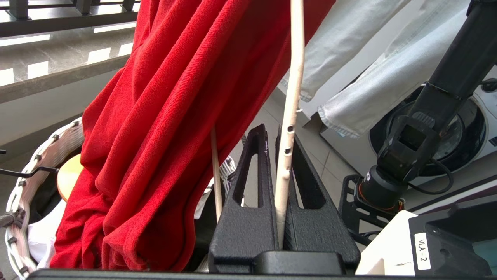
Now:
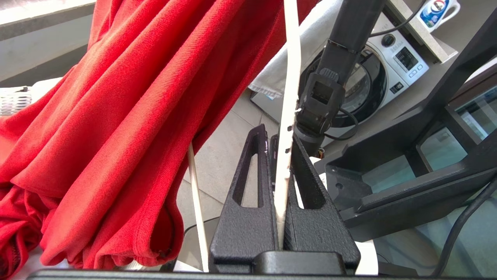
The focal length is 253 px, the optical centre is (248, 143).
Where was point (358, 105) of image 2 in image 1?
[445, 154]
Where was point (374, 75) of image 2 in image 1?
[468, 122]
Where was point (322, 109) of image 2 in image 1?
[409, 156]
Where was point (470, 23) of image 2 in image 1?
out of view
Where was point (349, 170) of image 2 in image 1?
[455, 235]
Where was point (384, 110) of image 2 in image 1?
[479, 164]
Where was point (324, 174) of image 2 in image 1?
[423, 234]
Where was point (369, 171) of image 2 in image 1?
[483, 242]
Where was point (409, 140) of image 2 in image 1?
out of view
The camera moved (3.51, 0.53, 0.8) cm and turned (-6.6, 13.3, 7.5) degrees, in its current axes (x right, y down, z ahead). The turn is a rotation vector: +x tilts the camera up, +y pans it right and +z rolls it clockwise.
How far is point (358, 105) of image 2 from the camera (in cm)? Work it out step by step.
Same point in image 1: (445, 154)
Lens distortion: small
Without the rotation = (445, 154) rotated by (6.6, -13.3, -7.5) degrees = (363, 106)
Disparity in x = 363 − 358 = 5 px, too small to triangulate
Depth ≈ 141.1 cm
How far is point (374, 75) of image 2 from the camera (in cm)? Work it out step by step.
Same point in image 1: (468, 122)
Lens distortion: small
Without the rotation = (468, 122) rotated by (6.6, -13.3, -7.5) degrees = (379, 76)
Disparity in x = 379 − 374 = 5 px, too small to triangulate
Depth ≈ 129.5 cm
